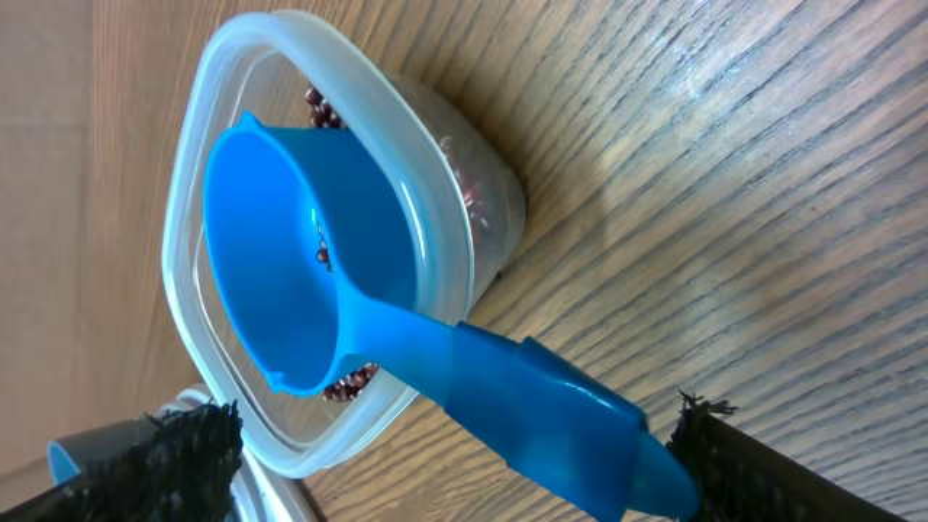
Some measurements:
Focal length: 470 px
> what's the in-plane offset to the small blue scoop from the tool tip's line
To center the small blue scoop on the tool axis, the gripper moves 2.9 inches to the left and 0.6 inches up.
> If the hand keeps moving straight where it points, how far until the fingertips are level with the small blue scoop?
In the gripper's forward direction, the gap from the tips to the small blue scoop measures 3.7 inches.
